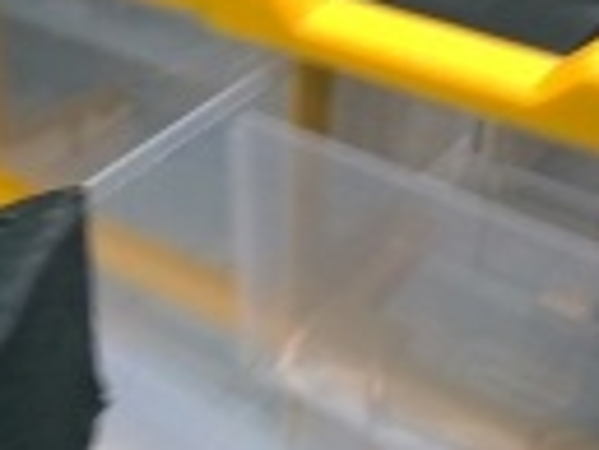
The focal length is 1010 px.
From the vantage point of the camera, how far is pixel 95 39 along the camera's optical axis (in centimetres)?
25.1

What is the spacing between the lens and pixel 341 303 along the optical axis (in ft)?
0.708

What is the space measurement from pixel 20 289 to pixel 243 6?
14.6 centimetres

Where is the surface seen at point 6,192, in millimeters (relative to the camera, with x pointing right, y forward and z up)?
(-93, 320, 11)

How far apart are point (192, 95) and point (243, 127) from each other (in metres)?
0.047

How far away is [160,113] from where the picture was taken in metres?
0.263

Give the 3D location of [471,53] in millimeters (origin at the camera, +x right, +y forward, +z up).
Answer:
(34, 197, 34)

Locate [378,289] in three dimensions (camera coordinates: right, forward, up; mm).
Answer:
(16, 208, -13)

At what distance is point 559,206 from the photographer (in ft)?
0.691

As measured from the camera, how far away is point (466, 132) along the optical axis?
0.714 feet

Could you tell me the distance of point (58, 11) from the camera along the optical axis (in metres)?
0.255

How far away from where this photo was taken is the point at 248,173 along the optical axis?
0.212 m

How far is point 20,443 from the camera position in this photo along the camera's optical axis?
3.11 inches

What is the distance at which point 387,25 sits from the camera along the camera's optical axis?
0.207 metres
